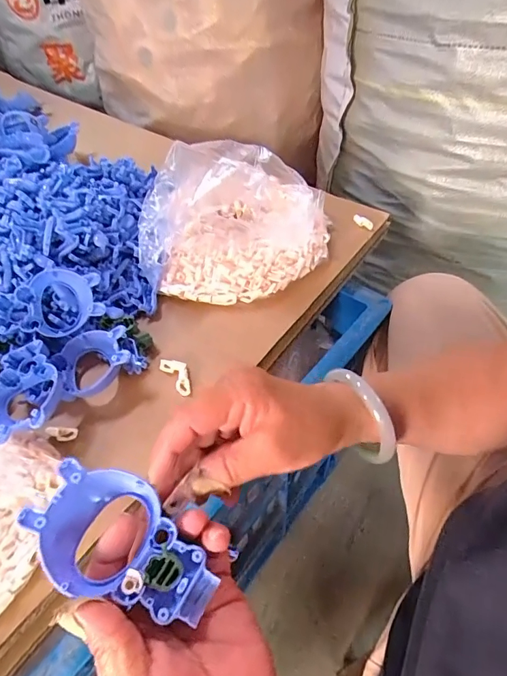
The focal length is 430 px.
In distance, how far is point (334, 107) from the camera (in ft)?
2.106

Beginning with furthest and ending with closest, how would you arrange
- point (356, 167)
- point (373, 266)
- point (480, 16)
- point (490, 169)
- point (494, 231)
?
point (373, 266) → point (356, 167) → point (494, 231) → point (490, 169) → point (480, 16)

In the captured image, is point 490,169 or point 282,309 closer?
point 282,309

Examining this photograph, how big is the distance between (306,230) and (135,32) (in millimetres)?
496

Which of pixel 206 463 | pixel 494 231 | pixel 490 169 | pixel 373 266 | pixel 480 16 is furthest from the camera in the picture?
pixel 373 266

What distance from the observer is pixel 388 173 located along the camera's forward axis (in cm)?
59.5

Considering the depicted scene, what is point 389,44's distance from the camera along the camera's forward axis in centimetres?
50.4

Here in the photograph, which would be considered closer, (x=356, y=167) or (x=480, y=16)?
(x=480, y=16)

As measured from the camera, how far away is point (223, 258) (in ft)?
1.420

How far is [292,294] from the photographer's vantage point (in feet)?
1.418

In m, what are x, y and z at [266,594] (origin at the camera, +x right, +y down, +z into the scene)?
(0.020, 0.400, 0.663)

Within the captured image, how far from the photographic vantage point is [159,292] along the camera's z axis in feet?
1.404

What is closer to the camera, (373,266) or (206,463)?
(206,463)

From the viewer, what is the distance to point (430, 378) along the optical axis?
1.002 feet

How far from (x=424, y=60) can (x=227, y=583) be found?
550 millimetres

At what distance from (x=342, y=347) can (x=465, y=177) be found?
295mm

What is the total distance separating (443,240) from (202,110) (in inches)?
18.01

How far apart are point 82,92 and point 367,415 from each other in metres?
1.026

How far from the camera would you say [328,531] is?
2.325 ft

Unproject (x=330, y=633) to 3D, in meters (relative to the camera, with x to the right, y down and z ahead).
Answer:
(0.115, 0.440, 0.634)

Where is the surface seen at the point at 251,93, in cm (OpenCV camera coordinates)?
(-0.4, -42.1, 73.2)

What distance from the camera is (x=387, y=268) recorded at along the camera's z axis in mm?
712

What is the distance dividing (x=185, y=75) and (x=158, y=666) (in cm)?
77.4
